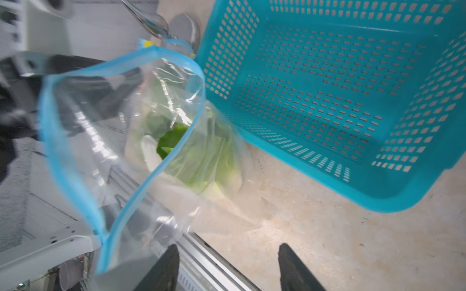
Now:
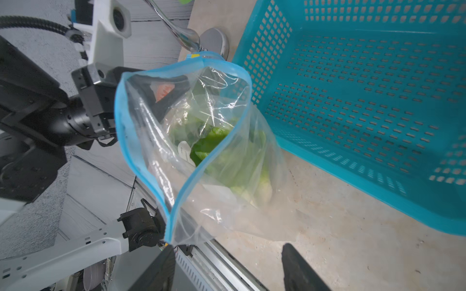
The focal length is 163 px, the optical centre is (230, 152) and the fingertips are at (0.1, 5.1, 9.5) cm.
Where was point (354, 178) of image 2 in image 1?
[305, 168]
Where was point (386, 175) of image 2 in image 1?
[338, 162]
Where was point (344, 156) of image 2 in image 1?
[304, 145]
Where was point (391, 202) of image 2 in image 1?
[334, 189]
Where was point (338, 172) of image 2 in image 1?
[294, 162]
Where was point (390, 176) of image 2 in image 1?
[342, 163]
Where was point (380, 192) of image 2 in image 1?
[328, 180]
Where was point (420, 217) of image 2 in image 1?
[355, 201]
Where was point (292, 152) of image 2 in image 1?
[255, 145]
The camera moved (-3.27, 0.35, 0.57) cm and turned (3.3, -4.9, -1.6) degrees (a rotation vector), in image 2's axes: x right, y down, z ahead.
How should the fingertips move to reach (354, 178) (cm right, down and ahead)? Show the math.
Same point in image 1: (305, 168)
Lens distortion: small
With the camera's turn undone = (305, 168) rotated by (-3.3, 4.9, 1.6) degrees = (323, 181)
Parallax in x = 323 - 354 = -31 px
Pixels from centre = 323 - 230 = 93 px
Depth = (focal length * move right - pixels from centre * move ahead) / parallax = (163 * (-3.27) - 93 * 0.57) / (-31) = (-533.01 - 53.01) / (-31) = -586.02 / (-31) = 18.9 cm
Right of the camera: about 14.5 cm
Down from the camera: about 2.8 cm
Offset = (right, down, depth) - fingertips = (14.5, 2.8, 18.9) - (0.1, 5.1, 9.5) = (14.4, -2.3, 9.4) cm
Is that point where the fingertips would close? no
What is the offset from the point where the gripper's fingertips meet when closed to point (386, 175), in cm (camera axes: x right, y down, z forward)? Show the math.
Same point in image 1: (338, 162)
Lens distortion: small
With the camera's turn undone = (338, 162) rotated by (-3.3, 4.9, 1.6) degrees = (360, 176)
Parallax in x = 360 - 386 = -26 px
Pixels from centre = 360 - 230 = 130 px
Depth = (focal length * move right - pixels from centre * move ahead) / parallax = (163 * (-3.27) - 130 * 0.57) / (-26) = (-533.01 - 74.1) / (-26) = -607.11 / (-26) = 23.4 cm
Right of the camera: about 22.4 cm
Down from the camera: about 3.1 cm
Offset = (right, down, depth) - fingertips = (22.4, 3.1, 23.4) - (0.1, 5.1, 9.5) = (22.3, -2.0, 13.9) cm
Is that point where the fingertips would close? no
